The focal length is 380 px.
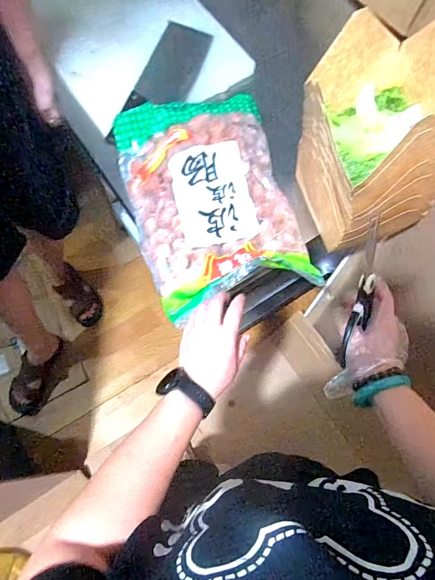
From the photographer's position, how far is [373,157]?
0.55 m

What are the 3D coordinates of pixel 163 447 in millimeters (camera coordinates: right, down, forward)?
(-57, 165, 376)

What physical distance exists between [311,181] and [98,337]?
1.05m

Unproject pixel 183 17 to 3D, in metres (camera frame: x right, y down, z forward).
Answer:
(-0.070, -0.538, 0.871)

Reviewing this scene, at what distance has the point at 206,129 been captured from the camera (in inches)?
26.02

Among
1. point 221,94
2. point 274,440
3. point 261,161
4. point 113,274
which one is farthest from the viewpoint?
point 113,274

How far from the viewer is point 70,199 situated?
1148 mm

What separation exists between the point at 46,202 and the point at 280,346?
0.83 m

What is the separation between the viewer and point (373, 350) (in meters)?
0.46

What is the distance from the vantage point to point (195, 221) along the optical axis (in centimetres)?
59.9

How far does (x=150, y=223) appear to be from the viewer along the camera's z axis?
0.62 metres

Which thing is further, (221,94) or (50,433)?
(50,433)

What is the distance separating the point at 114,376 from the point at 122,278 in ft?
1.22

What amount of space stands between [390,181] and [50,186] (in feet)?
3.01

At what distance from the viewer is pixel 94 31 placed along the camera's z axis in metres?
0.85

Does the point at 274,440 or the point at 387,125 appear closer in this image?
the point at 387,125

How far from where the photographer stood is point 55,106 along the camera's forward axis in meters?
0.80

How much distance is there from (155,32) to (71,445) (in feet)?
4.15

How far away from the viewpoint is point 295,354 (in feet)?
4.21

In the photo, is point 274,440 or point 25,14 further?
point 274,440

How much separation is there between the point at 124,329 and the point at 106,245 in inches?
12.29

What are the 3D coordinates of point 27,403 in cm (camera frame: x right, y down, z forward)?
(-67.5, 40.9, 130.3)

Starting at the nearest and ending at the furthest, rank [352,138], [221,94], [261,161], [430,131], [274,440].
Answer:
[430,131]
[352,138]
[261,161]
[221,94]
[274,440]
